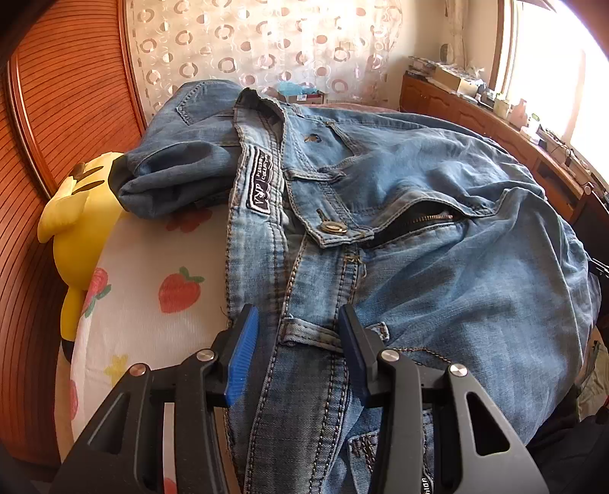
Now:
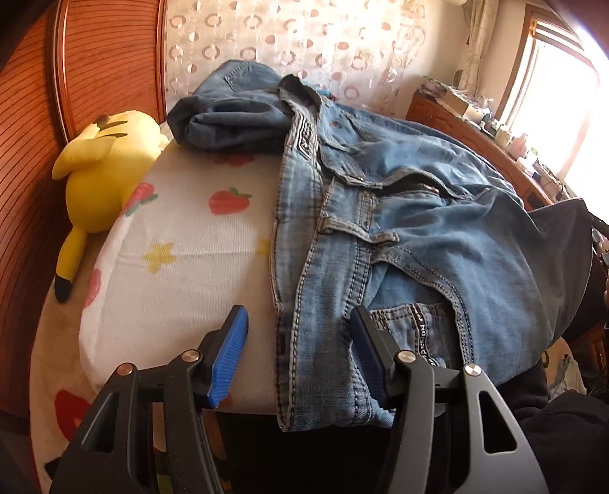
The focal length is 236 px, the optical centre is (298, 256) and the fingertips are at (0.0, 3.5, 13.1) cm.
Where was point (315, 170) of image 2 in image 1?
[279, 228]
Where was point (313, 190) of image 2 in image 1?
[274, 268]
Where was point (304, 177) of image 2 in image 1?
[260, 251]
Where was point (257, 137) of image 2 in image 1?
[202, 192]
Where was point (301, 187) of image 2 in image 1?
[256, 267]
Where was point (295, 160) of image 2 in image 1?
[245, 228]
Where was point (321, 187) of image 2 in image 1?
[285, 259]
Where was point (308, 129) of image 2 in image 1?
[264, 166]
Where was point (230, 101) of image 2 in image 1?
[163, 152]
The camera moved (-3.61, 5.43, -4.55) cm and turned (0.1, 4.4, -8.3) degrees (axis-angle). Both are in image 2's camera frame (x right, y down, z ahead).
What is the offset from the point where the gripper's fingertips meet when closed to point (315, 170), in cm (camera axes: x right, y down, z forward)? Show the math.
Same point in image 1: (279, 228)
Lens distortion: too large to triangulate
Depth by eye ≈ 19.6 cm
Right of the camera ≈ 1.5 cm
Down from the camera ≈ -7.5 cm
Offset = (right, down, depth) - fingertips = (1.5, -7.5, 19.6) - (0.0, 3.5, 13.1) = (1.5, -11.0, 6.5) cm
Would closing now pinch that exact spot? no
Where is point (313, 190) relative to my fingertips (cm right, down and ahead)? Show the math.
Same point in image 1: (274, 268)
Lens distortion: small
Corrected for the turn = (274, 268) rotated by (-0.1, -4.4, 8.3) degrees = (254, 264)
Parallax in y = 264 - 190 = 74 px
Pixels from centre = 264 - 256 = 8 px
Depth = (focal length * move down - pixels from centre * move ahead) / parallax = (236 * 5.43 - 8 * (-4.55)) / 74 = (1281.48 - (-36.4)) / 74 = 1317.88 / 74 = 17.8 cm
Right of the camera = (x - centre x) * depth / focal length = (313 - 298) * 17.8 / 236 = 1.1 cm
Down from the camera = (y - centre y) * depth / focal length = (190 - 256) * 17.8 / 236 = -5.0 cm
Offset = (right, down, depth) - fingertips = (1.1, -5.0, 17.8) - (0.0, 3.5, 13.1) = (1.1, -8.5, 4.7) cm
Would closing now pinch that exact spot? no
